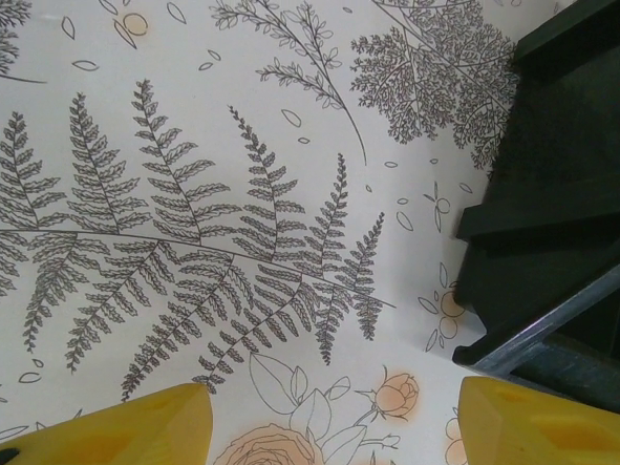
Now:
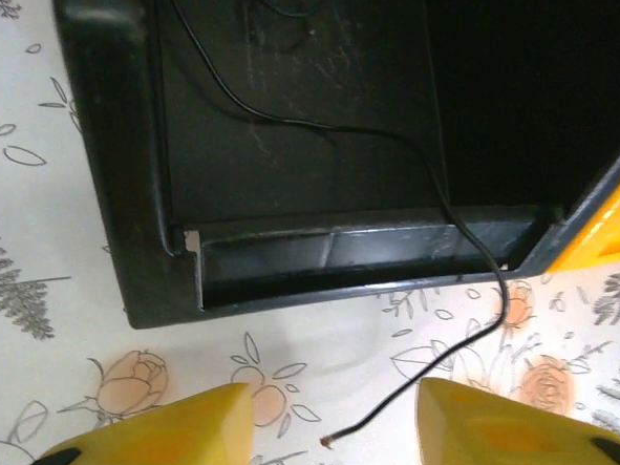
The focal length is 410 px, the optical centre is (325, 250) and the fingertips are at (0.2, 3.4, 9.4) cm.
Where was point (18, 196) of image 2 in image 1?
[402, 239]
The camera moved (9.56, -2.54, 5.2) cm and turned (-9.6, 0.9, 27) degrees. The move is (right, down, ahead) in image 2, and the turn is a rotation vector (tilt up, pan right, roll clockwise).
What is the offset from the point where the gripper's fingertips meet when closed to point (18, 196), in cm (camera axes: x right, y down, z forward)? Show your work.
Match in image 1: (402, 239)
Lens distortion: small
Without the rotation = (402, 239) rotated by (9.6, -0.9, -27) degrees = (368, 139)
Disparity in x = 368 - 18 = 350 px
Pixels from centre = 368 - 325 = 43 px
Depth = (focal length * move right - pixels from centre * move ahead) / disparity = (410 * 9.56 - 43 * 5.2) / 350 = (3919.6 - 223.6) / 350 = 3696 / 350 = 10.6 cm
Right of the camera ≈ -8.1 cm
Down from the camera ≈ -1.4 cm
From the fingertips = (right, down, depth) - fingertips = (-8.1, -1.4, 10.6) - (0.2, 3.4, 9.4) = (-8.3, -4.8, 1.2) cm
Is that point where the fingertips would close? no
